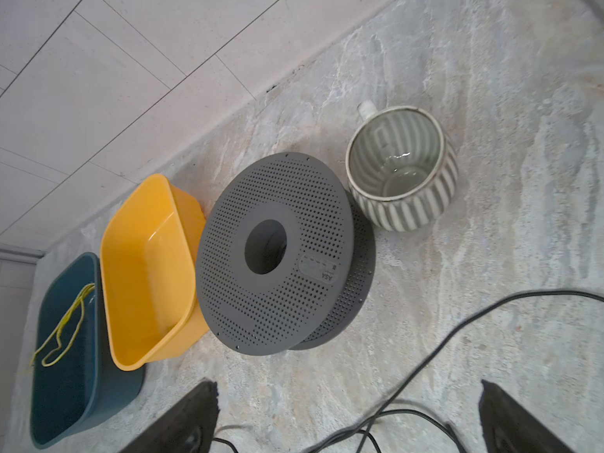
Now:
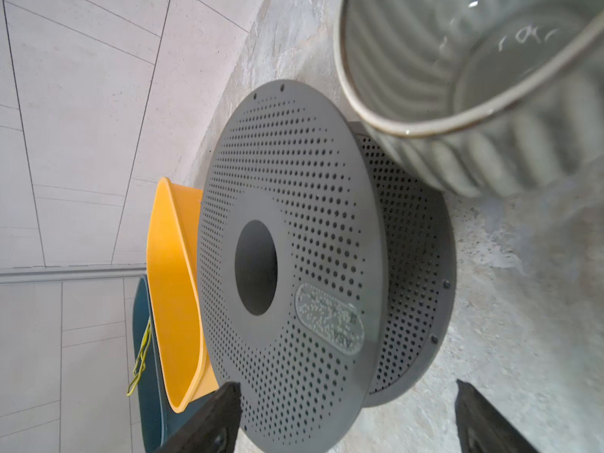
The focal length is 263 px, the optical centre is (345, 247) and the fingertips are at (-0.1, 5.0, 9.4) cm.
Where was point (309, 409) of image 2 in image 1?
[299, 316]
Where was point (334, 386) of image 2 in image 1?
[318, 300]
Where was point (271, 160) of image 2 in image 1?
[293, 190]
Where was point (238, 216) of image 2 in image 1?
[256, 215]
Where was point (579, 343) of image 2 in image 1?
[419, 297]
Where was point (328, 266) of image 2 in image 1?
[323, 244]
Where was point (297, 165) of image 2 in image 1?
[311, 196]
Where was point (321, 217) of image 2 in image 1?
[323, 222]
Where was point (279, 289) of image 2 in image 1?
[285, 257]
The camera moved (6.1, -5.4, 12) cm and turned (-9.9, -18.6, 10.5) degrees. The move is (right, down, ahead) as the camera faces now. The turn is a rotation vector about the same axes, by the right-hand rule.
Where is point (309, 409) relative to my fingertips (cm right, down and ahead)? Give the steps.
Same point in image 1: (299, 316)
Lens distortion: small
With the camera's turn undone = (299, 316) rotated by (9.9, 18.6, -10.5) degrees = (394, 268)
Shift in y = 268 − 409 = -141 px
Pixels from centre = 268 − 247 = 21 px
Depth = (focal length × move down − pixels from centre × move ahead) / shift = (263 × (-5.4) − 21 × 12) / (-141) = (-1420.2 − 252) / (-141) = -1672.2 / (-141) = 11.9 cm
Right of the camera ≈ -1.6 cm
Down from the camera ≈ 6.8 cm
Offset = (right, down, depth) − fingertips = (-1.6, 6.8, 11.9) − (-0.1, 5.0, 9.4) = (-1.5, 1.8, 2.5) cm
Would closing now pinch that exact spot? no
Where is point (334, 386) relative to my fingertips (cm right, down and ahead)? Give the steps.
Same point in image 1: (318, 300)
Lens distortion: small
With the camera's turn undone = (318, 300) rotated by (9.9, 18.6, -10.5) degrees = (410, 251)
Shift in y = 251 − 386 = -135 px
Pixels from centre = 251 − 247 = 4 px
Depth = (focal length × move down − pixels from centre × move ahead) / shift = (263 × (-5.4) − 4 × 12) / (-135) = (-1420.2 − 48) / (-135) = -1468.2 / (-135) = 10.9 cm
Right of the camera ≈ -0.4 cm
Down from the camera ≈ 5.4 cm
Offset = (right, down, depth) − fingertips = (-0.4, 5.4, 10.9) − (-0.1, 5.0, 9.4) = (-0.3, 0.4, 1.5) cm
Would closing now pinch that exact spot? maybe
